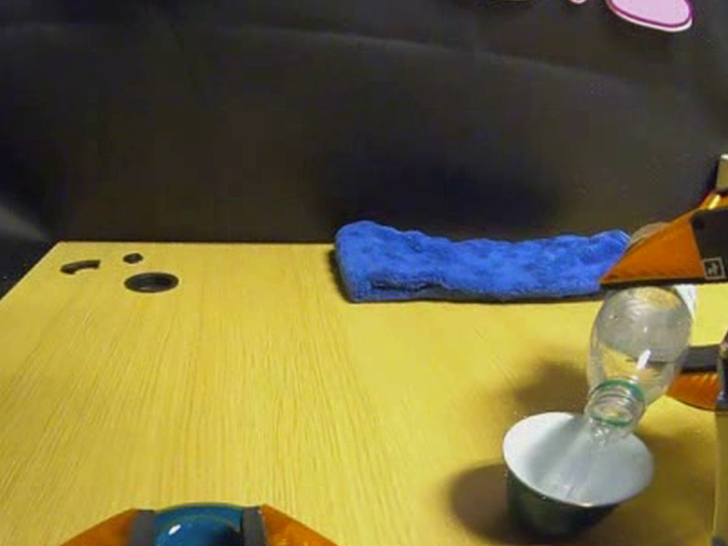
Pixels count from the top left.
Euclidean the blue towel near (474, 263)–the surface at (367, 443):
13.8in.
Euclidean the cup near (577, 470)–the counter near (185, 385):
10.1in.
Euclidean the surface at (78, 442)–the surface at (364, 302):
12.5in.
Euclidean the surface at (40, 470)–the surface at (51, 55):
17.7in.
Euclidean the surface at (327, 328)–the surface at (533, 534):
10.9in.
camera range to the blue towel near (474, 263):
25.0in.
